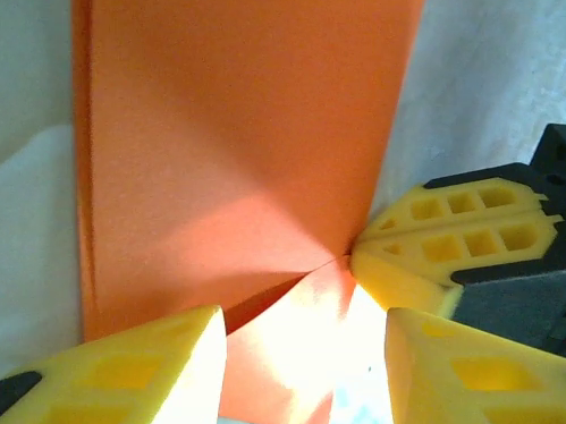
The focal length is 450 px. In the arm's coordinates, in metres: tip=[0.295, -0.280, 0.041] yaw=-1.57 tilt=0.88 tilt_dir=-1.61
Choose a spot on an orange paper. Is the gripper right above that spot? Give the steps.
Orange paper: pixel (246, 20)
Going straight down, the gripper lands at: (221, 273)
Error right in the picture ≈ 0.012 m
Error up in the picture ≈ 0.058 m
Picture right, in the arm's axes = (cos(yaw), sin(yaw)) = (cos(-1.57), sin(-1.57)) = (0.001, -1.000)
Picture up, in the arm's axes = (-sin(yaw), cos(yaw)) = (1.000, 0.001)
Move = error right * picture right + error up * picture up = 0.012 * (0.001, -1.000) + 0.058 * (1.000, 0.001) = (0.058, -0.012) m
Goal = tip + move = (0.295, -0.280) + (0.058, -0.012) = (0.353, -0.292) m
Distance to move = sqrt(0.058^2 + (-0.012)^2) = 0.059 m
Lined up (within 0.02 m)? 0.059 >= 0.02, so no
